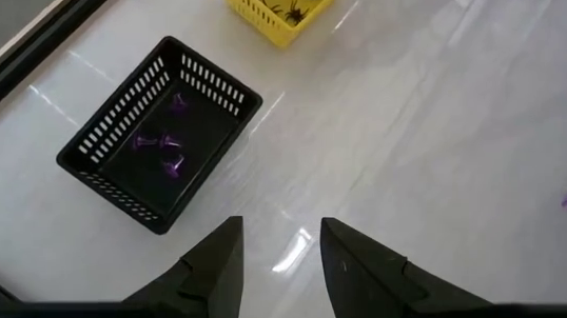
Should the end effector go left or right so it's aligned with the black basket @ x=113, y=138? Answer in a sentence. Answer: To center on the black basket @ x=113, y=138, the arm must translate left.
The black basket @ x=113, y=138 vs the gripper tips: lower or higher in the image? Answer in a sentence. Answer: The black basket @ x=113, y=138 is higher in the image.
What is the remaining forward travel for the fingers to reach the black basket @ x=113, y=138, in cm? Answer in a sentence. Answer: Only counting the approach direction, the black basket @ x=113, y=138 is forward of the fingertip plane by 22 centimeters.
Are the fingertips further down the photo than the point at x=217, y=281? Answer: No.
